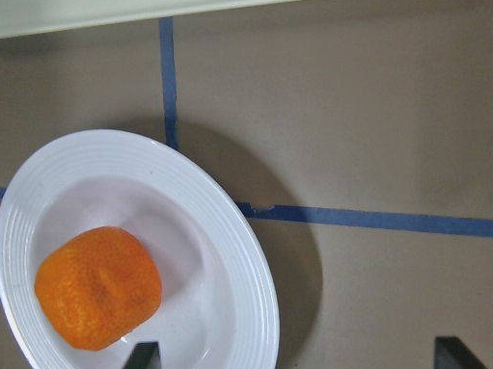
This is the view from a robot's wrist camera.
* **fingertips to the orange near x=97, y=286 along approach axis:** 11.0cm
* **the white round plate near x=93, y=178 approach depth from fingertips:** 13.9cm
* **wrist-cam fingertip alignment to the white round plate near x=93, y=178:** Left: 12.2cm, then up: 4.9cm
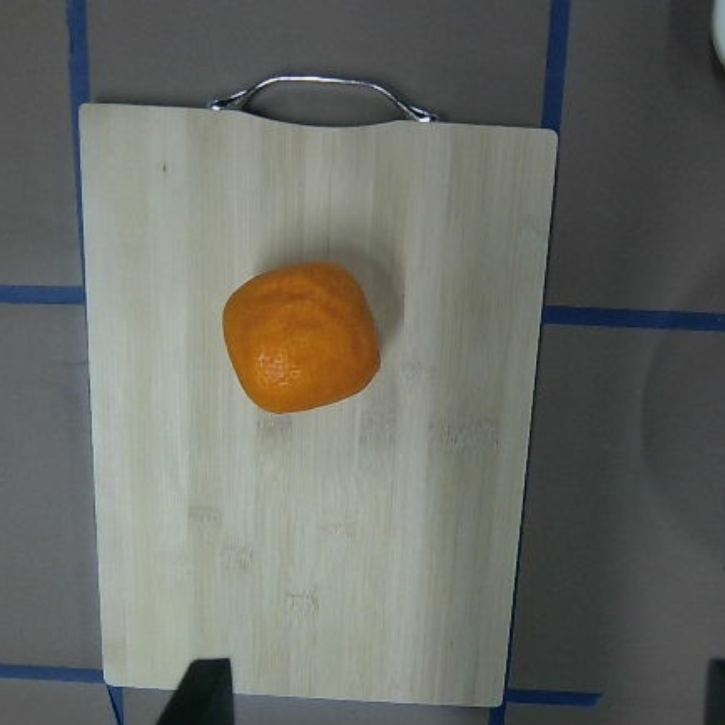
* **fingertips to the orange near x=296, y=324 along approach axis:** 19.7cm
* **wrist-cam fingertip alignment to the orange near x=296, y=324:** Left: 6.2cm, then up: 7.1cm
